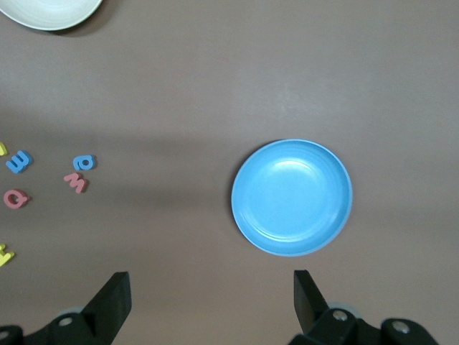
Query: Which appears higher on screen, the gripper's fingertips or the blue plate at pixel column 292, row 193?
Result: In the image, the blue plate at pixel column 292, row 193 appears higher than the gripper's fingertips.
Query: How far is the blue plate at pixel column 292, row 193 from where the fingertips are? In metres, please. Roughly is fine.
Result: Distance is 0.33 m.
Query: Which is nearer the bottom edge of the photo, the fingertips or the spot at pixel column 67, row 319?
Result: The spot at pixel column 67, row 319 is nearer the bottom of the photo than the fingertips.
